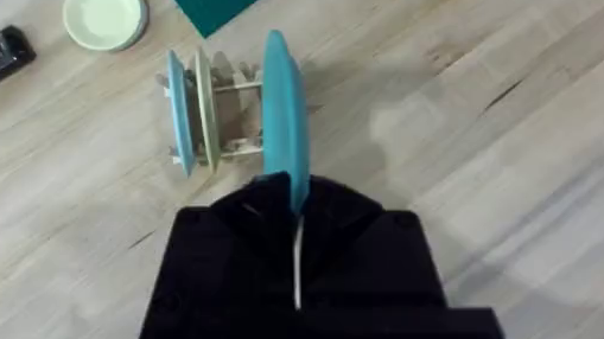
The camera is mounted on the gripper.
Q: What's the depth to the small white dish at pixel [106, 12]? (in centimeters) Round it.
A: 44
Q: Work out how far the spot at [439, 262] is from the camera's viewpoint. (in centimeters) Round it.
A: 46
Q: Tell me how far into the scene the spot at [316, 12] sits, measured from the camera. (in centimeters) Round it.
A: 46
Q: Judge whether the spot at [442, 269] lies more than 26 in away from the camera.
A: No
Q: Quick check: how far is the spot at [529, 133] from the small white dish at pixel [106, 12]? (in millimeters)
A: 459
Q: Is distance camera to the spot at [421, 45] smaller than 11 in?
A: No
